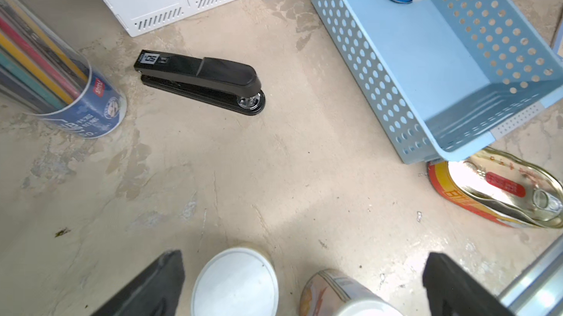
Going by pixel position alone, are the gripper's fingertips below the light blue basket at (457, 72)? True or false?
true

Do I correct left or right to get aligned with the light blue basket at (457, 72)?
right

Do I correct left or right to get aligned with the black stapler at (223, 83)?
left

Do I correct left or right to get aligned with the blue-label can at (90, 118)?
left

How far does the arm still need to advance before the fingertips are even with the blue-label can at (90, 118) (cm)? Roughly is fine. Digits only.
17

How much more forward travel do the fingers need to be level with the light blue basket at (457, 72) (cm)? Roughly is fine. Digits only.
31

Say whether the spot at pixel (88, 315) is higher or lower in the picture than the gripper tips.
lower

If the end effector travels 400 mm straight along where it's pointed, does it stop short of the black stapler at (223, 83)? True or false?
false

